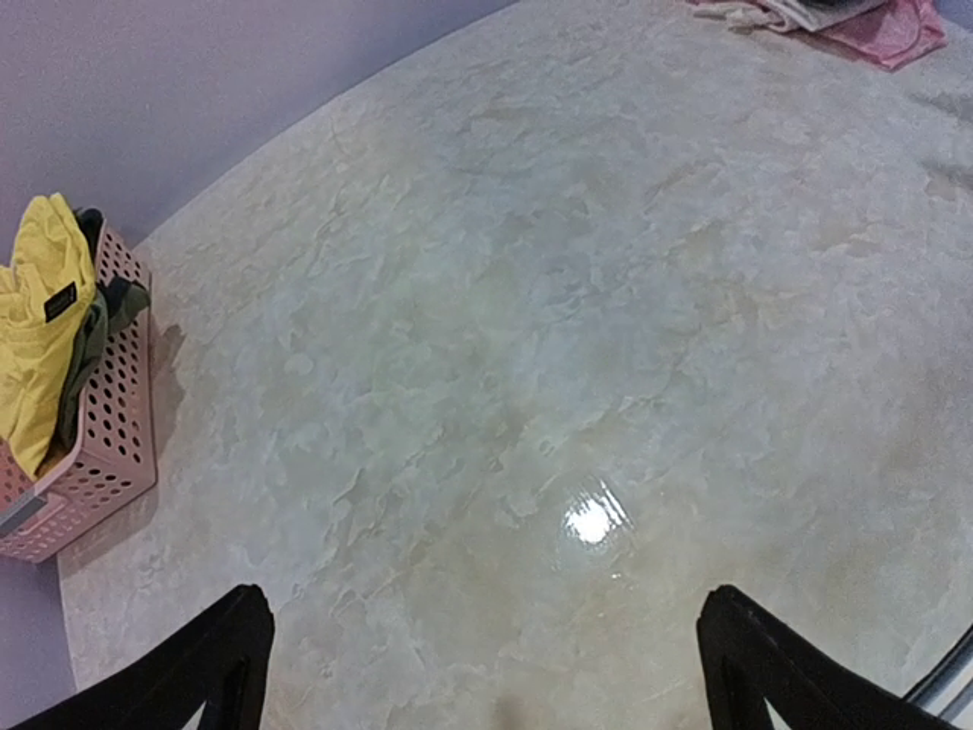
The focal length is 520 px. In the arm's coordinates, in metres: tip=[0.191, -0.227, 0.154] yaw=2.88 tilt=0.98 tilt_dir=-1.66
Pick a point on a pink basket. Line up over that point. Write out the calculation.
Pink basket: pixel (110, 464)
Going straight down, the gripper lands at: (567, 626)
Error right in the picture ≈ -0.298 m
Error up in the picture ≈ 0.081 m
Picture right, in the arm's axes = (cos(yaw), sin(yaw)) = (cos(2.88), sin(2.88)) = (-0.966, 0.259)
Picture up, in the arm's axes = (-sin(yaw), cos(yaw)) = (-0.259, -0.966)
Move = error right × picture right + error up × picture up = -0.298 × (-0.966, 0.259) + 0.081 × (-0.259, -0.966) = (0.267, -0.155) m
Goal = tip + move = (0.191, -0.227) + (0.267, -0.155) = (0.458, -0.382) m
Distance to move = √(0.267² + (-0.155)²) = 0.309 m
Already lined up (within 0.02 m)? 0.309 ≥ 0.02, so no
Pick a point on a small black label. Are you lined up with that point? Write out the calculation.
Small black label: pixel (66, 297)
Going straight down, the gripper lands at: (567, 626)
Error right in the picture ≈ -0.294 m
Error up in the picture ≈ 0.166 m
Picture right, in the arm's axes = (cos(yaw), sin(yaw)) = (cos(2.88), sin(2.88)) = (-0.966, 0.259)
Picture up, in the arm's axes = (-sin(yaw), cos(yaw)) = (-0.259, -0.966)
Move = error right × picture right + error up × picture up = -0.294 × (-0.966, 0.259) + 0.166 × (-0.259, -0.966) = (0.241, -0.237) m
Goal = tip + move = (0.191, -0.227) + (0.241, -0.237) = (0.432, -0.464) m
Distance to move = √(0.241² + (-0.237)²) = 0.338 m
Lined up (within 0.02 m)? 0.338 ≥ 0.02, so no
